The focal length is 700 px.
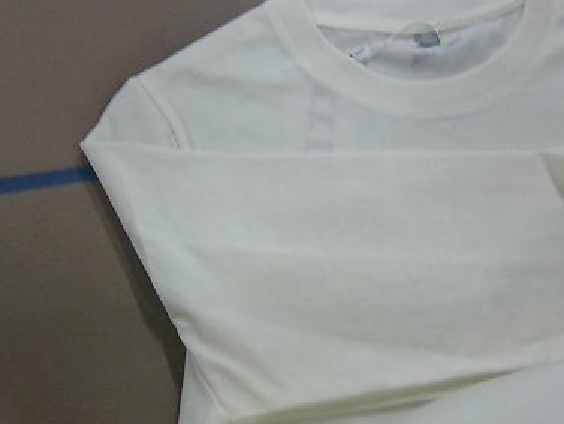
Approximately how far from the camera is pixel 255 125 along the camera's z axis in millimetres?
450

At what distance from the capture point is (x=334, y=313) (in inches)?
16.44

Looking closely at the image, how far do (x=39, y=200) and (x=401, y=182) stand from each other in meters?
0.227

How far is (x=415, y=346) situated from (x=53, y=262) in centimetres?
22.2

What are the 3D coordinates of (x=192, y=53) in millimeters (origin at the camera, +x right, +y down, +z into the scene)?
(-60, -105, 460)

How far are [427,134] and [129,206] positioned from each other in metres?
0.197

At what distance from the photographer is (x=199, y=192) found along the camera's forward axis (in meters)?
0.430

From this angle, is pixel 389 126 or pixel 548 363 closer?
pixel 548 363

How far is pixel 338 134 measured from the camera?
45.5cm

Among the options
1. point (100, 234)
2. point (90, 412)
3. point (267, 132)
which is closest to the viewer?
point (90, 412)

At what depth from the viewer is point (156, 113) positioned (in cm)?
44.1

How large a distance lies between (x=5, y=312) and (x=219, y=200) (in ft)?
0.476

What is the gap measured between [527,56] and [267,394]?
11.34 inches

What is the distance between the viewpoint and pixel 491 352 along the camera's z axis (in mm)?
416

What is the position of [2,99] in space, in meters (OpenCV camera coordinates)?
(-0.179, -0.072, 0.435)

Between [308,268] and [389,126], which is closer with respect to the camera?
[308,268]

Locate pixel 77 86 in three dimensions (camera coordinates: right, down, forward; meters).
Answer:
(-0.133, -0.082, 0.445)

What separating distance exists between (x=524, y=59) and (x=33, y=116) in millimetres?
329

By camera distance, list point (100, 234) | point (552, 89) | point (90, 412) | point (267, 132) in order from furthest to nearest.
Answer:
point (552, 89), point (267, 132), point (100, 234), point (90, 412)

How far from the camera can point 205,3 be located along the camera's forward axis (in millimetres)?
474

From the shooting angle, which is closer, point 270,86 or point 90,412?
point 90,412

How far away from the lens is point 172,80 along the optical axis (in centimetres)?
45.2

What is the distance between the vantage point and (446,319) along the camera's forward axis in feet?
1.378
